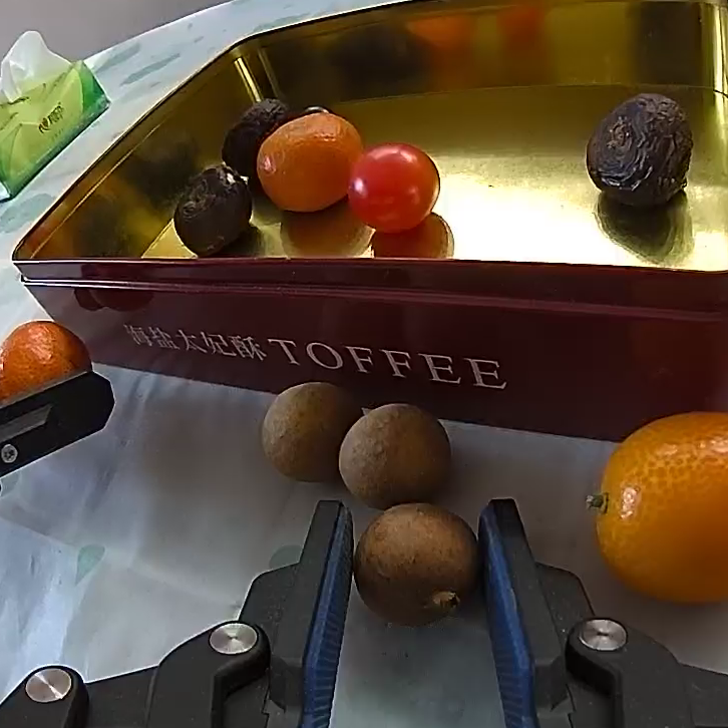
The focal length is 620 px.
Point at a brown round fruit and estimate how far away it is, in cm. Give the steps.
Position in the image: (418, 561)
Endpoints: (371, 523), (459, 604)
Span in pixels = √((459 − 371)² + (604 − 523)²) = 120 px
Physical span ≈ 2.2 cm
Distance = focal length × physical span ÷ span in pixels = 620 × 2.2 ÷ 120 = 11.4 cm
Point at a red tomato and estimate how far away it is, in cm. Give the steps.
Position in the image: (396, 176)
Endpoints: (349, 187), (438, 187)
Span in pixels = 438 − 349 = 89 px
Physical span ≈ 2.9 cm
Distance = focal length × physical span ÷ span in pixels = 620 × 2.9 ÷ 89 = 20.2 cm
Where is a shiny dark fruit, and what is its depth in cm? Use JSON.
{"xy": [636, 158], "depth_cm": 16.9}
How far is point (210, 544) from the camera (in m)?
0.146
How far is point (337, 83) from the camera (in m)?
0.287
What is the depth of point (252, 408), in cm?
17.4
